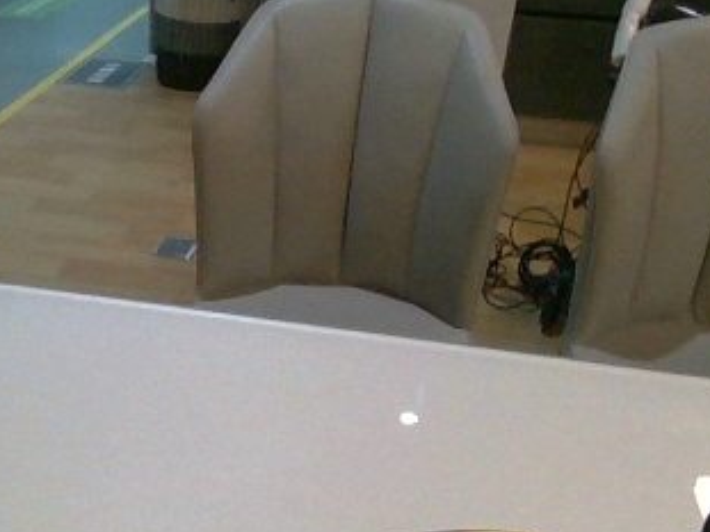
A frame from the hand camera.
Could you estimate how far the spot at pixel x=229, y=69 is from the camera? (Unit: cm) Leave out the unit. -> 135.3
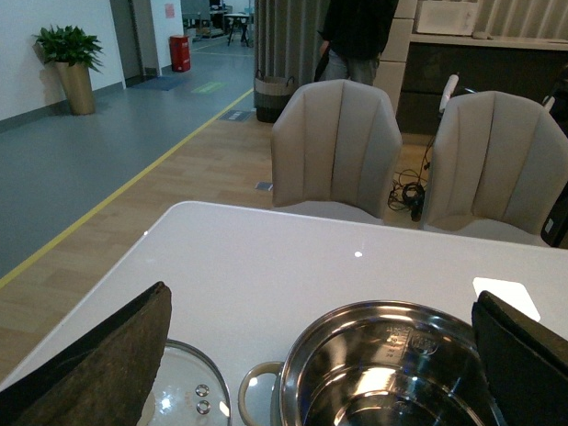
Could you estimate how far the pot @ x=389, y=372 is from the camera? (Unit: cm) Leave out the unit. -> 39.7
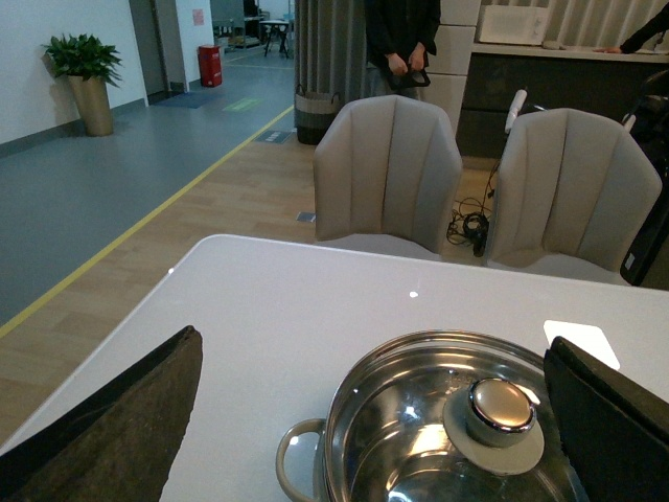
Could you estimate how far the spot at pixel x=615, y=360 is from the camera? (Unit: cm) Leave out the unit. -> 59.2
